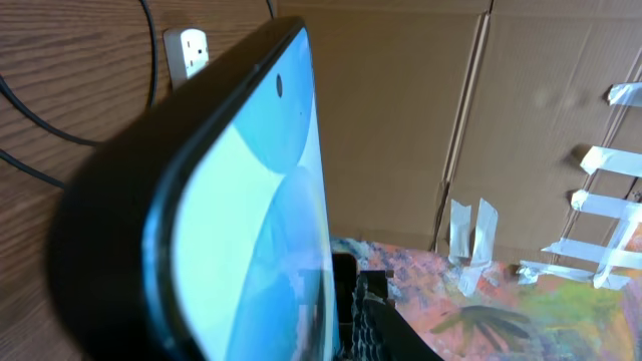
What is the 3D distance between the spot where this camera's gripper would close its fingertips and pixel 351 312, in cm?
11.1

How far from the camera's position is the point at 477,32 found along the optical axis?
25.96 inches

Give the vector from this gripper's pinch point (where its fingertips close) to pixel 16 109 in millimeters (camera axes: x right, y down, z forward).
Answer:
(-230, -88, 149)

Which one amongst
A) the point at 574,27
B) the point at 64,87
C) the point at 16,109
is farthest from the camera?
the point at 574,27

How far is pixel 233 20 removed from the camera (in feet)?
1.782

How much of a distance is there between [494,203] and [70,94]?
85.3 centimetres

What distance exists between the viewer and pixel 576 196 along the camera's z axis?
0.765 meters

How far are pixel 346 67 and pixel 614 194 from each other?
684mm

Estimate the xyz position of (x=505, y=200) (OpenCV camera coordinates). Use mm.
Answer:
(456, 47, 807)

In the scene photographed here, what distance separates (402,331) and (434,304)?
1.062 meters

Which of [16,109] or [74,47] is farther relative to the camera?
[74,47]

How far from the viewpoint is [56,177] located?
0.921 feet

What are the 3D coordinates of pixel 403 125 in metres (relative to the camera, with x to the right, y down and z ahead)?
(0.195, -0.132, 0.777)

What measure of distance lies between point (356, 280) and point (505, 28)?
673 millimetres

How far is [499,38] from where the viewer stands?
0.656m

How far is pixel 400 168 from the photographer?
0.828 meters

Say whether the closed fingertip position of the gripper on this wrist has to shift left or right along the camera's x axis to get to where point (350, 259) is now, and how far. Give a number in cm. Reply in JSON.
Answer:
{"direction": "right", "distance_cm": 1.9}

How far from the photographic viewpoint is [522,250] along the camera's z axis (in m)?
0.858

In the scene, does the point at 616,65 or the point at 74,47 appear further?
the point at 616,65

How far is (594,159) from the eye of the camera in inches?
28.38

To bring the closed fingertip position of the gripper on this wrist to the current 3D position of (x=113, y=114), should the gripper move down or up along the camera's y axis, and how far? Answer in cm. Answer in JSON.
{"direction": "up", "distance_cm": 10.2}

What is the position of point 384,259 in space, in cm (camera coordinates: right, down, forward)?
(18.7, 23.2, 97.2)

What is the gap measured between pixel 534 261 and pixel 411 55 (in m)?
0.635

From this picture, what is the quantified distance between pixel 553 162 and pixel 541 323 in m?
0.521

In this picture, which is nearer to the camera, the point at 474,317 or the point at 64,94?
the point at 64,94

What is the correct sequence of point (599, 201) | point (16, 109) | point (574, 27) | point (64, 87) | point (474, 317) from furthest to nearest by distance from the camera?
point (474, 317) → point (599, 201) → point (574, 27) → point (64, 87) → point (16, 109)

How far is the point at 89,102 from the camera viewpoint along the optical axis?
30.3cm
